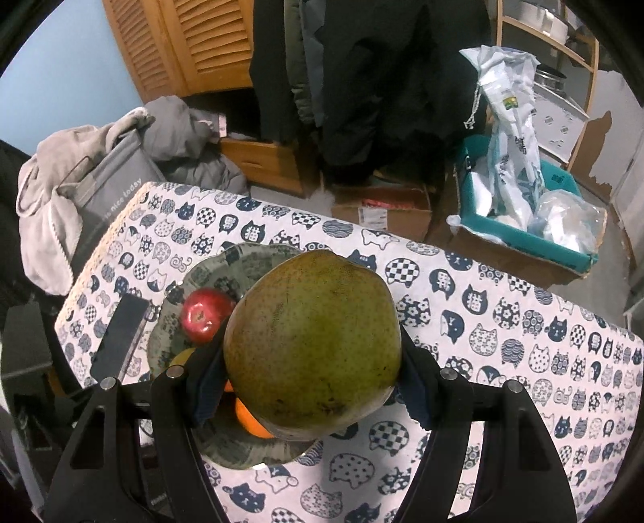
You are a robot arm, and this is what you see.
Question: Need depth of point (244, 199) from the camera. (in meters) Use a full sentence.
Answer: The camera sees point (244, 199) at a depth of 0.373 meters.

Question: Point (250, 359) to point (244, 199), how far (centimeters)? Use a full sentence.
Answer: A string stretched from point (250, 359) to point (244, 199) would measure 33.1 centimeters.

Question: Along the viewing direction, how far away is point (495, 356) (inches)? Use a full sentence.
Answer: The z-distance from the camera to point (495, 356) is 8.3 inches.

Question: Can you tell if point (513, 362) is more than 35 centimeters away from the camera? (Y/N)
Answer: N.

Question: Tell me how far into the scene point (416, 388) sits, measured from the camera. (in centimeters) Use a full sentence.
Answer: Point (416, 388) appears at a camera distance of 7.5 centimeters.

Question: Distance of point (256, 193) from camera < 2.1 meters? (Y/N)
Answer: Y.

